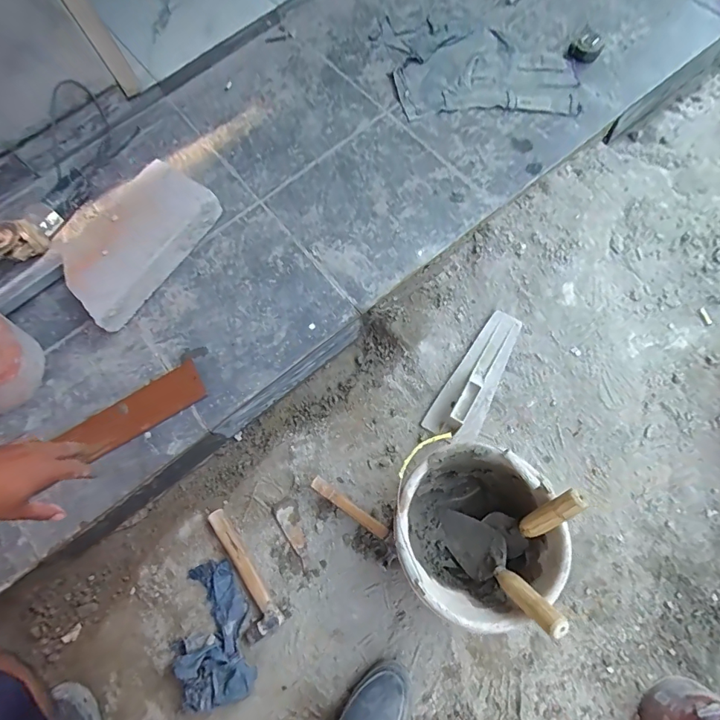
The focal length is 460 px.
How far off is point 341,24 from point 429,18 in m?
0.250

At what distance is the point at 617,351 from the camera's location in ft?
3.174

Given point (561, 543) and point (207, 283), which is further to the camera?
point (207, 283)

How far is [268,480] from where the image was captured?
981 millimetres

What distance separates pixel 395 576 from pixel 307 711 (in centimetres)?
28.5

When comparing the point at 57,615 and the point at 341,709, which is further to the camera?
the point at 57,615

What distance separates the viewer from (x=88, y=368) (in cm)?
104.7

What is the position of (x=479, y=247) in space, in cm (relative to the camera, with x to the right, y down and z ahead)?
(27.9, -26.3, 106.9)

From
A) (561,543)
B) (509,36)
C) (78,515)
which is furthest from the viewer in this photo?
(509,36)

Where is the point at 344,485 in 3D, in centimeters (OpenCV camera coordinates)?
(-3.4, 26.5, 96.8)

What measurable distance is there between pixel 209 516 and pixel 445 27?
1.378 m

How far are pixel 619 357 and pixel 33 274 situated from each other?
4.493 ft

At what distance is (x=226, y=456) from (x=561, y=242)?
0.915m

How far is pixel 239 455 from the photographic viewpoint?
1.048 m

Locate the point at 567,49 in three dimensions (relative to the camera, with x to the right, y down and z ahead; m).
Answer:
(0.531, -0.796, 1.173)

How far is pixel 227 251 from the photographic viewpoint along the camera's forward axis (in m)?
1.103

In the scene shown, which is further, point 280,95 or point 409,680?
point 280,95

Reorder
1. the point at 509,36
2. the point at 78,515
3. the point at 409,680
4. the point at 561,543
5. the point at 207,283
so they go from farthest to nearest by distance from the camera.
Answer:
the point at 509,36, the point at 207,283, the point at 78,515, the point at 409,680, the point at 561,543

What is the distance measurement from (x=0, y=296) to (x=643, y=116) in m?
1.693

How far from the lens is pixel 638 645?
85.1 cm

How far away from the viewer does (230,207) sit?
116.0cm

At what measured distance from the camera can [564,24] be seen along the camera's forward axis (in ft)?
3.932

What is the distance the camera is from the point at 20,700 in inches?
21.44
